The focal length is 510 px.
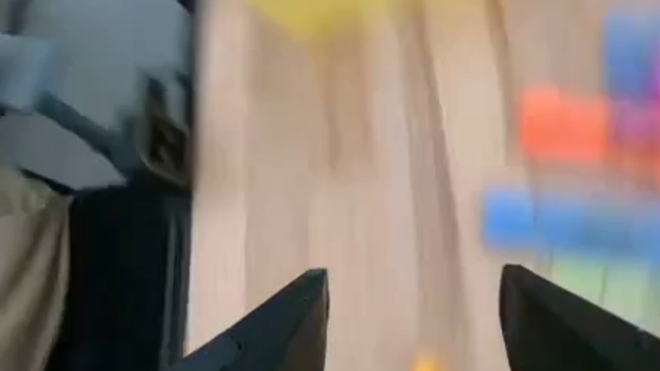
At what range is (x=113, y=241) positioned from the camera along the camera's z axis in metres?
0.388

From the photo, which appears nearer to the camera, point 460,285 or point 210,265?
point 460,285

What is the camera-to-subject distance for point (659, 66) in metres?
0.249

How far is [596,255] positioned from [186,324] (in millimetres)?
249

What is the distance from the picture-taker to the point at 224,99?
0.389 meters

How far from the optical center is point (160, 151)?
1.130ft

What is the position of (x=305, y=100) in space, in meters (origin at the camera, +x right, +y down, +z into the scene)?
(-0.016, -0.058, 0.354)

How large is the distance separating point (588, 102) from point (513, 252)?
0.092m

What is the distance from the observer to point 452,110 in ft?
0.987

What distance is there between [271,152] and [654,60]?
0.235m

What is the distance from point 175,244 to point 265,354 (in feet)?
1.013

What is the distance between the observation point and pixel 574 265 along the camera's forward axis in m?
0.241

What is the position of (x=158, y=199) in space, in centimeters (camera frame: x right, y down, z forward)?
(-12.4, 1.1, 37.7)

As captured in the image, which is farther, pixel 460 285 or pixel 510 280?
pixel 460 285

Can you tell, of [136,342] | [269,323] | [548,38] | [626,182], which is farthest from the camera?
[136,342]

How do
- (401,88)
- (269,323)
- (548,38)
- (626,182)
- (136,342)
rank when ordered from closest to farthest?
(269,323), (626,182), (548,38), (401,88), (136,342)

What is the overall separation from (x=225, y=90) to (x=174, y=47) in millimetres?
76

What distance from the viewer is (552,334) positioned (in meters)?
0.077

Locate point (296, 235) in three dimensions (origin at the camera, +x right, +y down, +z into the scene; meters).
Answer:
(-0.021, 0.032, 0.319)

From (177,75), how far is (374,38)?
159 millimetres

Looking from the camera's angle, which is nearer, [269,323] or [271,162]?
[269,323]

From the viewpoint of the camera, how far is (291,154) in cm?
34.4

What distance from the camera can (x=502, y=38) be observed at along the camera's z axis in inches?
11.89
